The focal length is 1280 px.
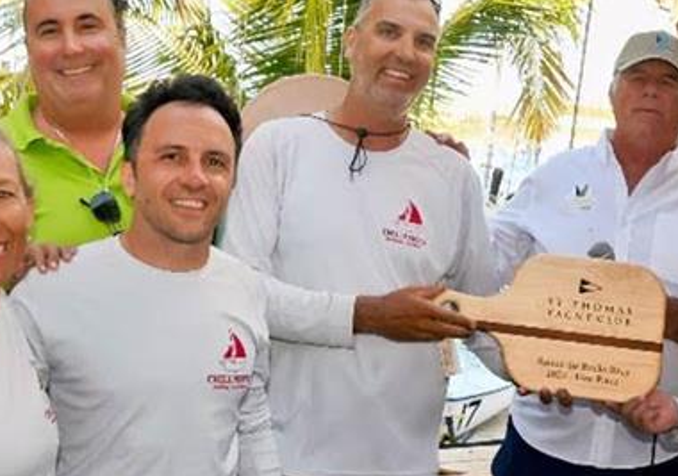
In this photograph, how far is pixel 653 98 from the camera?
3.16 meters

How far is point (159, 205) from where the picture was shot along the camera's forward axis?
2350 mm

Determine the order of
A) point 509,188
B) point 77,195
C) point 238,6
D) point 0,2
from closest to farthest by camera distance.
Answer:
1. point 77,195
2. point 238,6
3. point 0,2
4. point 509,188

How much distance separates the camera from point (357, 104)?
294 cm

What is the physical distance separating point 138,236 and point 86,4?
680mm

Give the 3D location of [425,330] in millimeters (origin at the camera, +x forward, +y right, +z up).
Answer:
(2714, 183, -197)

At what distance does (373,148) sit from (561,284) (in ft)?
1.76

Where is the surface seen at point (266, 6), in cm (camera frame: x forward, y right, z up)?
(789, -42, 138)

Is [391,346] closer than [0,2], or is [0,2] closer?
[391,346]

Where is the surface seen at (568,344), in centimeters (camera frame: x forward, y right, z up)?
(274, 50, -23)

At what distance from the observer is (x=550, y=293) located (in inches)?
108

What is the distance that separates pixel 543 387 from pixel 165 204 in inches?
36.2

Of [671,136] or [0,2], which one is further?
[0,2]

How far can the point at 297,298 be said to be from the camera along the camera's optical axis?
2.73m

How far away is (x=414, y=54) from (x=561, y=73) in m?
9.38

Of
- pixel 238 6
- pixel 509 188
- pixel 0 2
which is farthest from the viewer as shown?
pixel 509 188

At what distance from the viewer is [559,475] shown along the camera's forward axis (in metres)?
3.05

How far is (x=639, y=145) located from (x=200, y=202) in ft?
4.27

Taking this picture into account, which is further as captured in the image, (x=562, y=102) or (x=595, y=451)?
(x=562, y=102)

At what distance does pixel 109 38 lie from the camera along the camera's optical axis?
2829 mm

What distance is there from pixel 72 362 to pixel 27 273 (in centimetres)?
19

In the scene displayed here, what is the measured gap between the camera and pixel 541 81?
40.4 ft

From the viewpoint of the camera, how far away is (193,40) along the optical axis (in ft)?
27.4
